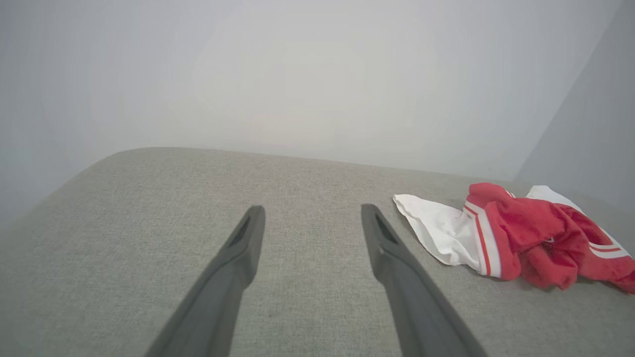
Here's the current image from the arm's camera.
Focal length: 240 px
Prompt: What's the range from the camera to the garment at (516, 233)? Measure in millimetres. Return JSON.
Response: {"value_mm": 252}

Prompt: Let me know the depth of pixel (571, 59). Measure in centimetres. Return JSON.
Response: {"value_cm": 56.8}

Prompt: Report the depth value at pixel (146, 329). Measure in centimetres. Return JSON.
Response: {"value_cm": 18.6}

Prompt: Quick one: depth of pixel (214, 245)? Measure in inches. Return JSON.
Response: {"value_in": 10.0}

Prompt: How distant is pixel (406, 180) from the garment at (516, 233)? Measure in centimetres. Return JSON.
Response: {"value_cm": 16.5}

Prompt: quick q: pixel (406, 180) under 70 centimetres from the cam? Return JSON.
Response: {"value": true}

